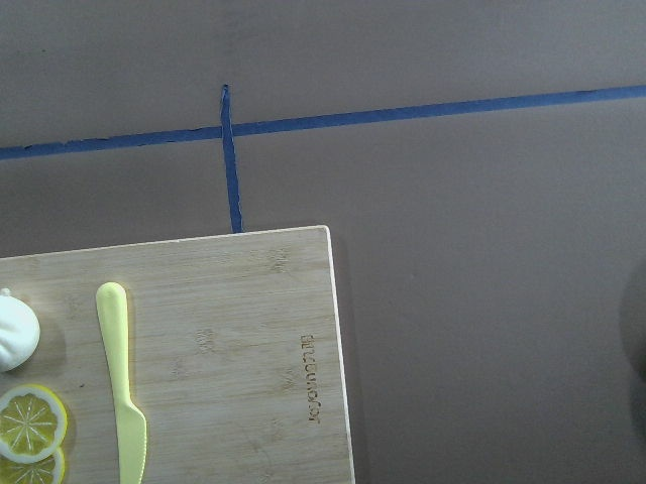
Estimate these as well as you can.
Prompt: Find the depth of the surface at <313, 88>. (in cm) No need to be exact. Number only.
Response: 39

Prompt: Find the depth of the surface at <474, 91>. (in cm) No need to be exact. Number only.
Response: 39

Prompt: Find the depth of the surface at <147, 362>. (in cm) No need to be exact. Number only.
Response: 37

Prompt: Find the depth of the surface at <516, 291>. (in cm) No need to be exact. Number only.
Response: 39

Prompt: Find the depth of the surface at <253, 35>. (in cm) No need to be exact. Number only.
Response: 39

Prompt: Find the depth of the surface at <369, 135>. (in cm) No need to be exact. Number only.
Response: 39

